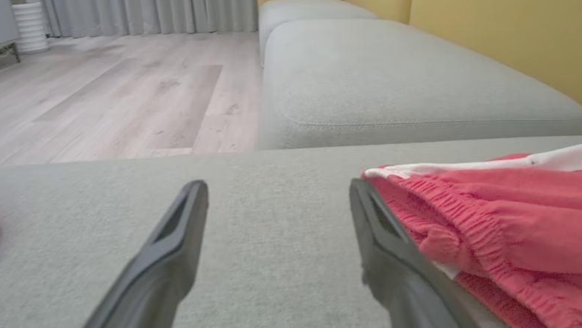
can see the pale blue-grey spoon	N
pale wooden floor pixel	99,93
